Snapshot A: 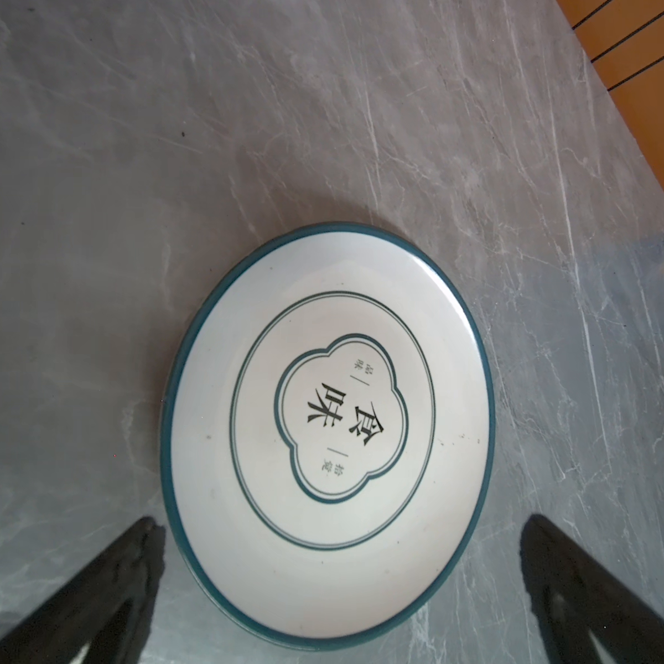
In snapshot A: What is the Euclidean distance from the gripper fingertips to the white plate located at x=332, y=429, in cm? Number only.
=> 9.1
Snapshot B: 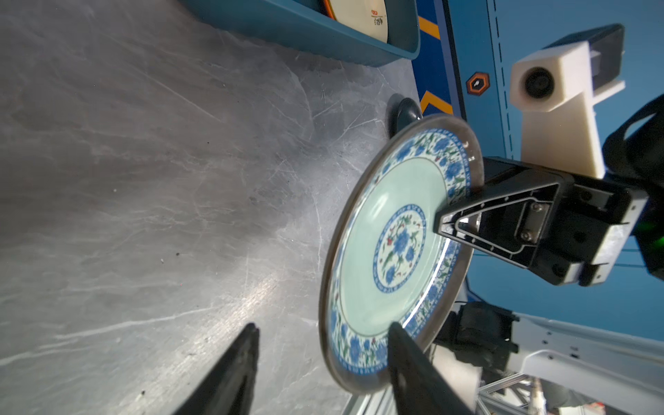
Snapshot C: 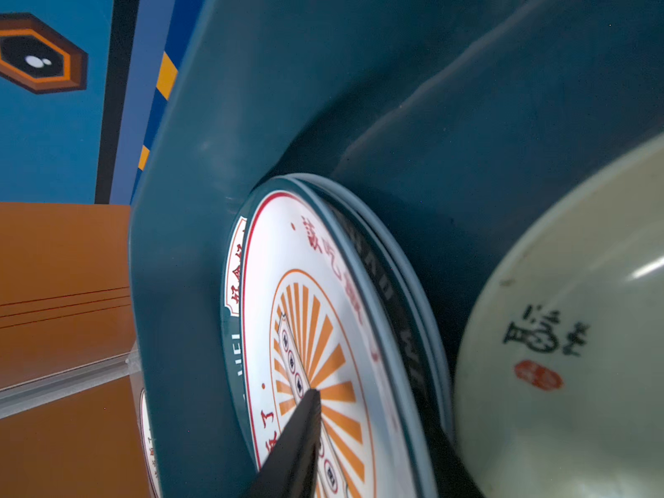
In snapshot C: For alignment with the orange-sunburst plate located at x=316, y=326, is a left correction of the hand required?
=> yes
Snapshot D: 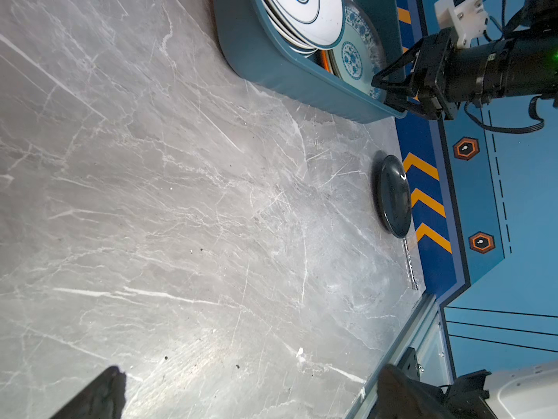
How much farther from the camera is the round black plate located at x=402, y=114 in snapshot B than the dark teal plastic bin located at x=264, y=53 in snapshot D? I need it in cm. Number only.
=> 20.0
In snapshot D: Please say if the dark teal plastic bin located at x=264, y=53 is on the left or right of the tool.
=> right
